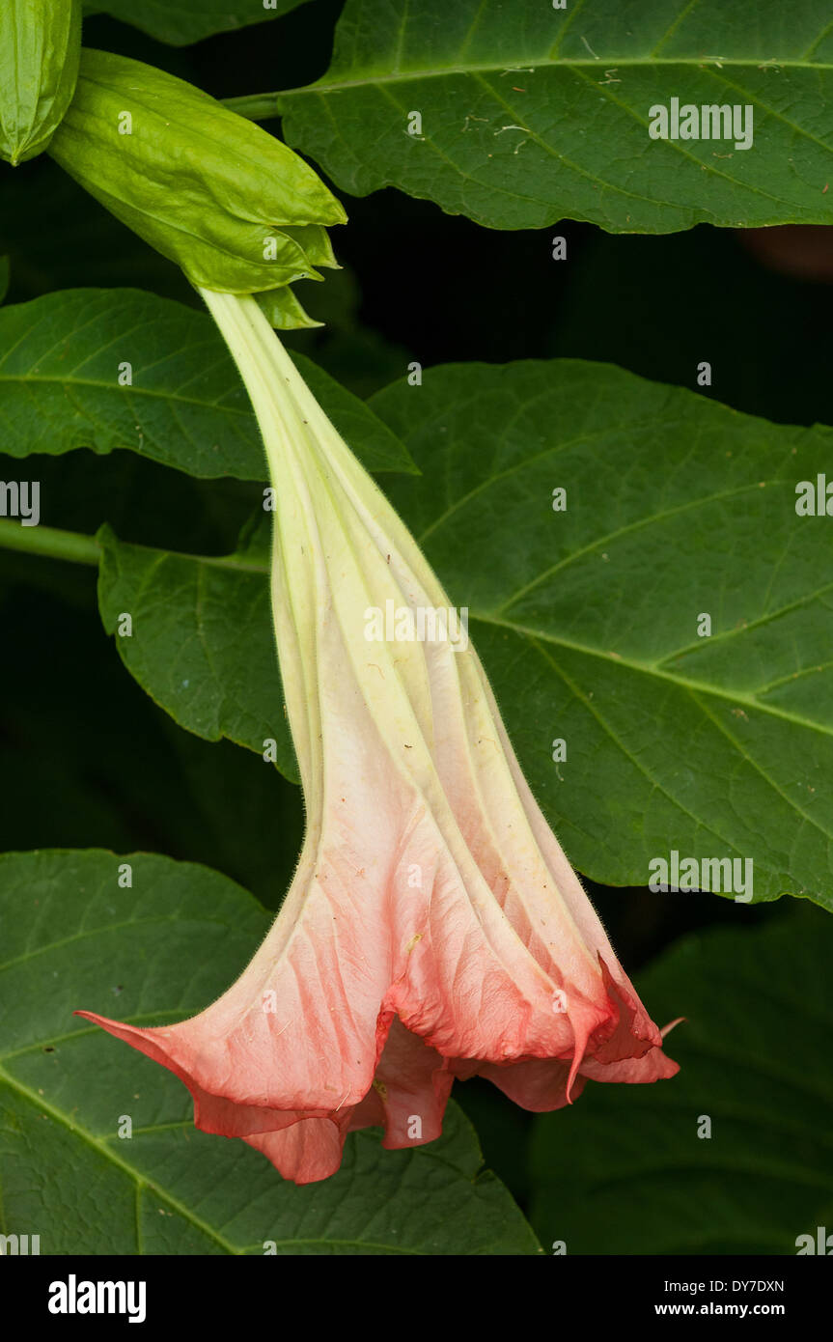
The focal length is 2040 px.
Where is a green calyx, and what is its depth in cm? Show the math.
Position in the image: (197, 181)
Edge pixels: (76, 88), (320, 278)
Size in pixels = √((320 − 76)² + (278 − 88)²) = 309 px
Real size ≈ 7.2 cm
Depth = focal length × real size / size in pixels = 2040 × 7.2 / 309 = 47.5 cm
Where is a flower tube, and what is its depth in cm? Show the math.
Position in the image: (389, 849)
Edge pixels: (248, 298), (430, 1137)
Size in pixels = √((430 − 248)² + (1137 − 298)²) = 859 px
Real size ≈ 19.0 cm
Depth = focal length × real size / size in pixels = 2040 × 19.0 / 859 = 45.1 cm
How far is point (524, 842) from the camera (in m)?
0.452
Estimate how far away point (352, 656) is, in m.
0.459
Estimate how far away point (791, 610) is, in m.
0.541
